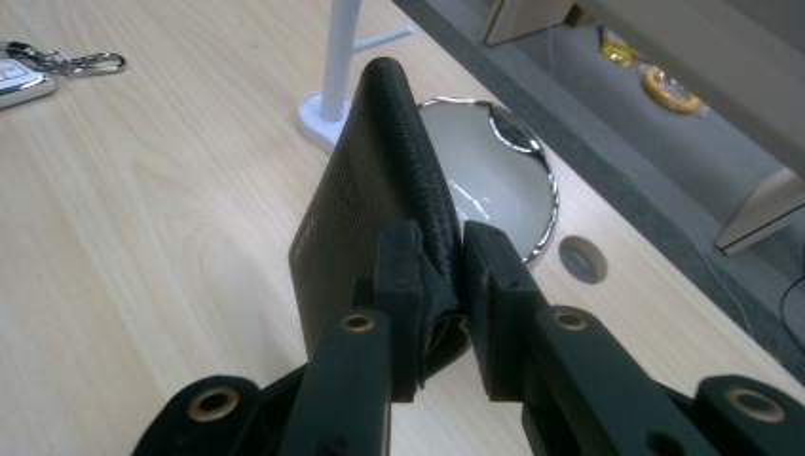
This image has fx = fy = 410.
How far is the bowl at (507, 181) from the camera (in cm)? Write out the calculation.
Real size ≈ 10.9 cm
Edges: (471, 99), (530, 263)
Size in pixels = √((530 - 471)² + (263 - 99)²) = 174 px
Depth = focal length × real size / size in pixels = 410 × 10.9 / 174 = 25.7 cm
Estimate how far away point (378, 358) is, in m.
0.061
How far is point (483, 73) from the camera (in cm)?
166.5
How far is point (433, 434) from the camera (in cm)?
26.1
